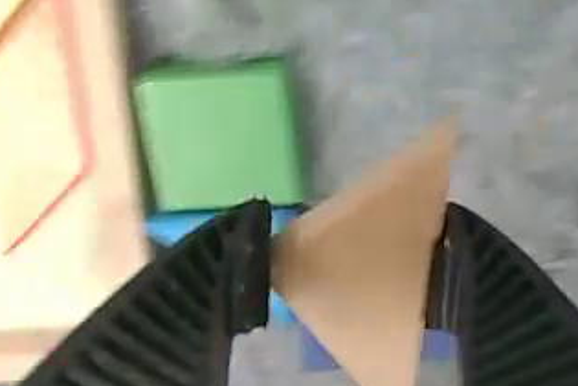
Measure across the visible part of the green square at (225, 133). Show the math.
Actual span ≈ 3.9 cm
Edges: (140, 138), (298, 130)
Span in the image = √((298 − 140)² + (138 − 130)²) = 158 px
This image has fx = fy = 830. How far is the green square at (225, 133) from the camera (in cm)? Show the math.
Depth = focal length × actual span ÷ span in the image = 830 × 3.9 ÷ 158 = 20.5 cm
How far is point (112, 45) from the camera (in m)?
0.196
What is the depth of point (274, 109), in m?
0.201
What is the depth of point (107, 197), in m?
0.210
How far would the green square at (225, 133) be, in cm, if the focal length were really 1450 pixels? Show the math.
Depth = focal length × actual span ÷ span in the image = 1450 × 3.9 ÷ 158 = 35.8 cm
